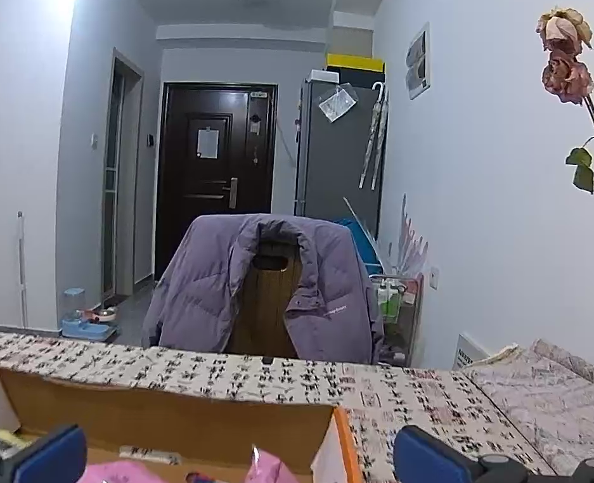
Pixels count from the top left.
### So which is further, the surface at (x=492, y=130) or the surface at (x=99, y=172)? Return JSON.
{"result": "surface at (x=99, y=172)"}

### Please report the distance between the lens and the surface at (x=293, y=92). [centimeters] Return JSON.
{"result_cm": 462}

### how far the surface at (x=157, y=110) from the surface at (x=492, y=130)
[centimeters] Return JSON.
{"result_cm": 386}

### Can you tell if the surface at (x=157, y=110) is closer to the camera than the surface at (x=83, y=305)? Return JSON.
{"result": false}

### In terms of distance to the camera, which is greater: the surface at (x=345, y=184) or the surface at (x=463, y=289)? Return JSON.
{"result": "surface at (x=345, y=184)"}

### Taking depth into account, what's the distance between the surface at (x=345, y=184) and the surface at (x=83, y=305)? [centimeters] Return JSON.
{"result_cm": 195}

